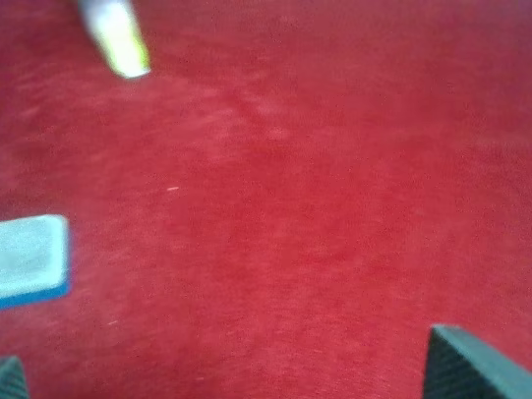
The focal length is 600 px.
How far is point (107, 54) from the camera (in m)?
0.473
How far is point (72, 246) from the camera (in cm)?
40.5
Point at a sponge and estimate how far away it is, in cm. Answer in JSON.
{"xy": [6, 261], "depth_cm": 37.6}
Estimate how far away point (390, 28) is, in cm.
50.0
